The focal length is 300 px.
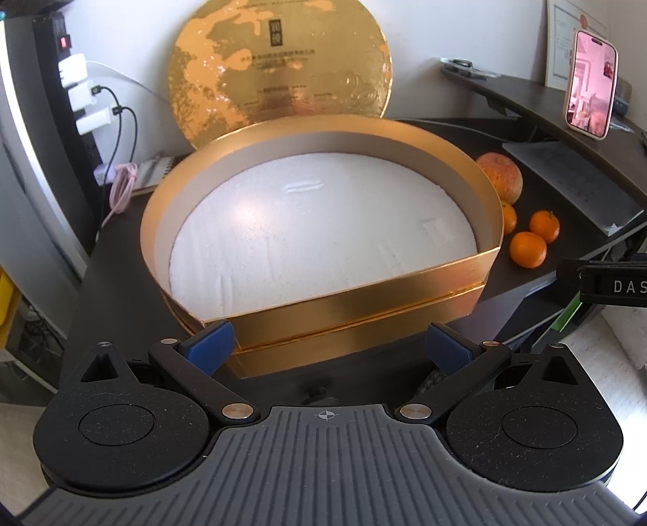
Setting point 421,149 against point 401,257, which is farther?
point 421,149

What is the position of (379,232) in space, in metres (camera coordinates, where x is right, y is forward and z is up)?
(0.052, 0.329, 0.025)

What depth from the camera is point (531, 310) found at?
571 mm

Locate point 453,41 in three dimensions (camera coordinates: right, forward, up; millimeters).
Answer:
(270, 508, 473)

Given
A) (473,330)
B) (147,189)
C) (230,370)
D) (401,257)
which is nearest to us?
(230,370)

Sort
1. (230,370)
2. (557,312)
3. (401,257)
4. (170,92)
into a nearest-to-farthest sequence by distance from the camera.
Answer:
1. (230,370)
2. (401,257)
3. (170,92)
4. (557,312)

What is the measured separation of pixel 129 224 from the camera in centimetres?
38.4

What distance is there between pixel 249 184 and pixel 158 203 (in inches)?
5.56

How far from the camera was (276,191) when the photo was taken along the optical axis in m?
0.390

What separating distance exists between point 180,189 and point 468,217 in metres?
0.353

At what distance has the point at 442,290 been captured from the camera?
22.1cm

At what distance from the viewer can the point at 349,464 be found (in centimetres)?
4.5

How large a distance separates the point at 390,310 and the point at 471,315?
0.132 m

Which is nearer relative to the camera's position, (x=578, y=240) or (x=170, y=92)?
(x=578, y=240)

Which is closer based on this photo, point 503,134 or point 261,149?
point 261,149

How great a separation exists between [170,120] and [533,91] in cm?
75.9

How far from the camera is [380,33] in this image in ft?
1.294

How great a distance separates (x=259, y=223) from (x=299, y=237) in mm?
55

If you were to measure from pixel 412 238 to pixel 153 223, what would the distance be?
276mm

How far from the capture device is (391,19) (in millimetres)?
454

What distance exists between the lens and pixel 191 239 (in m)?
0.329

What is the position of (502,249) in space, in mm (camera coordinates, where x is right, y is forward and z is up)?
(208, 327, 7)

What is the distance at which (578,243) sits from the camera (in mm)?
334
